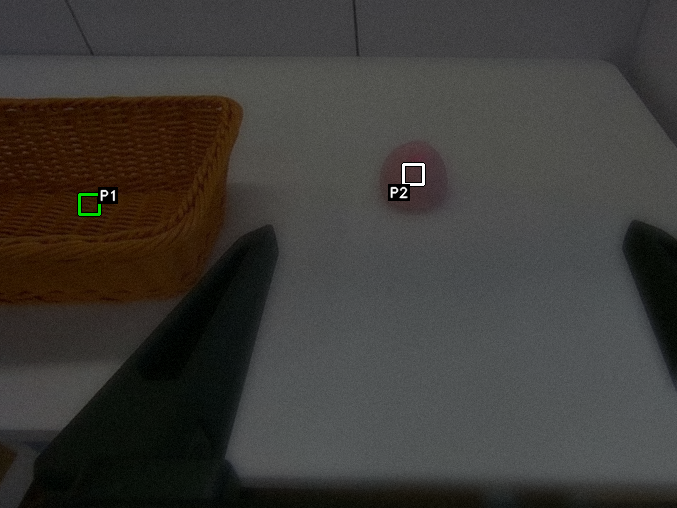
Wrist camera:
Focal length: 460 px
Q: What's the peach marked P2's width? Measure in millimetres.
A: 58
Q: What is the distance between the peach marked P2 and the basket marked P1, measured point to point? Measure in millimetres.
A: 286
